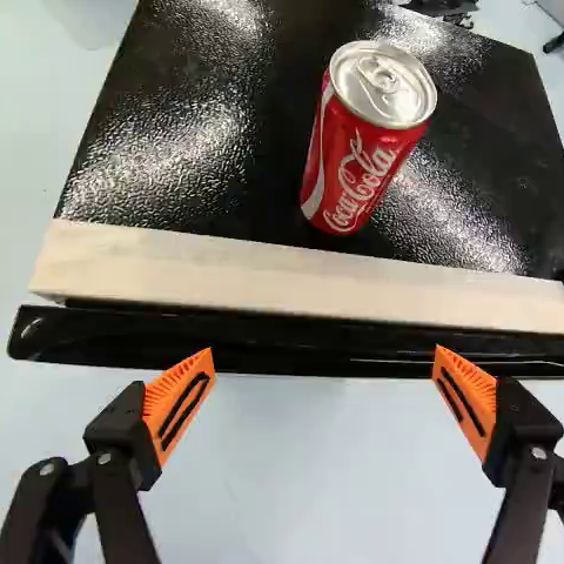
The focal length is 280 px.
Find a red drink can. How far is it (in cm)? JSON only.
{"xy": [362, 146], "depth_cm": 14.2}
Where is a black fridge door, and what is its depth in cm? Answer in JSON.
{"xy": [290, 343], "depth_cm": 18.8}
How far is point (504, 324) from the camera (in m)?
0.232
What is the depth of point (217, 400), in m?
0.867
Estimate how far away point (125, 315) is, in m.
0.171
